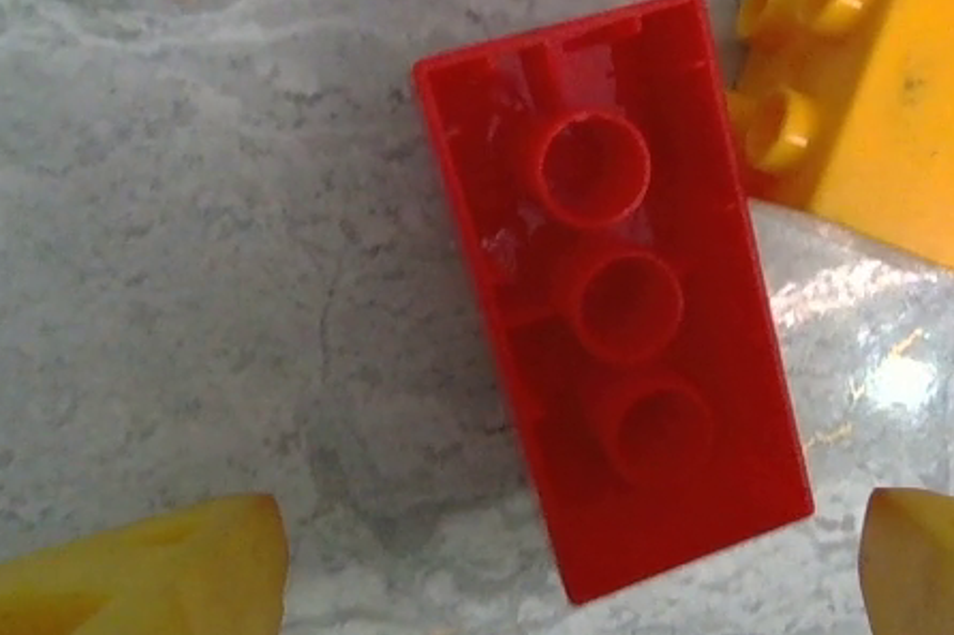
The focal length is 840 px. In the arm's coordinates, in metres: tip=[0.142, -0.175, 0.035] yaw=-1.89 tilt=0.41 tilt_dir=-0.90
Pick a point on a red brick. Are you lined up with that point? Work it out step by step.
Red brick: at (612, 291)
Going straight down, the gripper lands at: (565, 530)
Error right in the picture ≈ 0.007 m
Error up in the picture ≈ 0.027 m
Picture right, in the arm's axes = (cos(yaw), sin(yaw)) = (cos(-1.89), sin(-1.89)) = (-0.314, -0.949)
Picture up, in the arm's axes = (-sin(yaw), cos(yaw)) = (0.949, -0.314)
Move = error right × picture right + error up × picture up = 0.007 × (-0.314, -0.949) + 0.027 × (0.949, -0.314) = (0.023, -0.015) m
Target = tip + move = (0.142, -0.175) + (0.023, -0.015) = (0.165, -0.190) m
Length of the move = √(0.023² + (-0.015)²) = 0.027 m
Lined up (within 0.02 m)? 0.027 ≥ 0.02, so no
